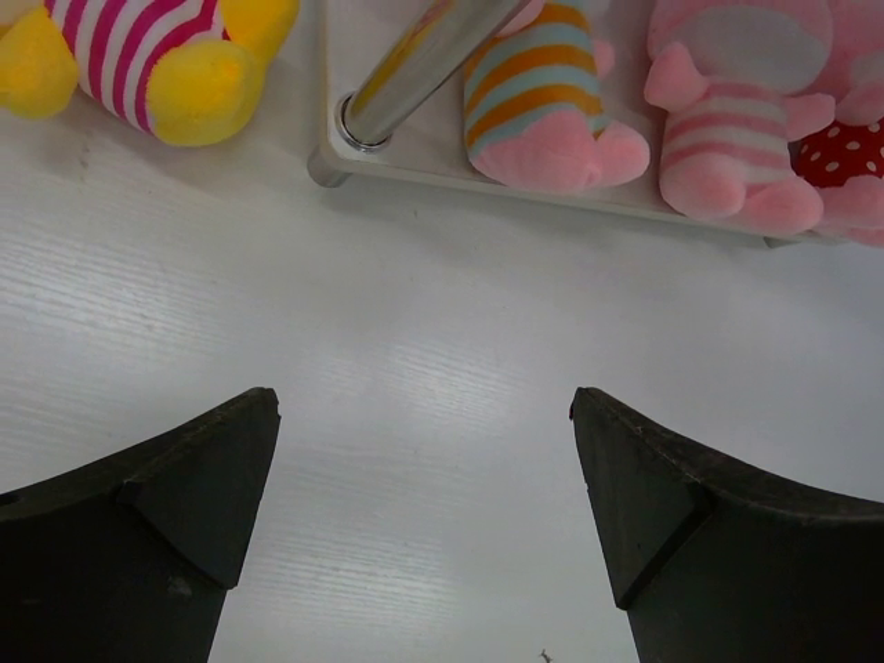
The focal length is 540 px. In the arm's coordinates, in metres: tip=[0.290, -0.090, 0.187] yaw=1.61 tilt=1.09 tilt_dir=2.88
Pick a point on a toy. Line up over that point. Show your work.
Toy: at (176, 68)
Where the gripper would land: (283, 401)
Offset right in the picture ≈ -0.065 m
Offset up in the picture ≈ 0.135 m
Picture right, in the arm's axes = (cos(yaw), sin(yaw)) = (cos(1.61), sin(1.61)) = (-0.039, 0.999)
Picture up, in the arm's axes = (-sin(yaw), cos(yaw)) = (-0.999, -0.039)
Move = offset right × picture right + offset up × picture up = -0.065 × (-0.039, 0.999) + 0.135 × (-0.999, -0.039) = (-0.132, -0.070) m
Target = tip + move = (0.290, -0.090) + (-0.132, -0.070) = (0.158, -0.160) m
Length of the move = √((-0.132)² + (-0.070)²) = 0.149 m
Lined up before moving (within 0.02 m)? 0.149 ≥ 0.02, so no
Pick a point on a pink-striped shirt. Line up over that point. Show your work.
Pink-striped shirt: at (118, 40)
Where the gripper would land: (283, 401)
Offset right in the picture ≈ -0.086 m
Offset up in the picture ≈ 0.146 m
Picture right, in the arm's axes = (cos(yaw), sin(yaw)) = (cos(1.61), sin(1.61)) = (-0.039, 0.999)
Picture up, in the arm's axes = (-sin(yaw), cos(yaw)) = (-0.999, -0.039)
Move = offset right × picture right + offset up × picture up = -0.086 × (-0.039, 0.999) + 0.146 × (-0.999, -0.039) = (-0.142, -0.092) m
Target = tip + move = (0.290, -0.090) + (-0.142, -0.092) = (0.148, -0.182) m
Length of the move = √((-0.142)² + (-0.092)²) = 0.169 m
Lined up before moving (within 0.02 m)? 0.169 ≥ 0.02, so no
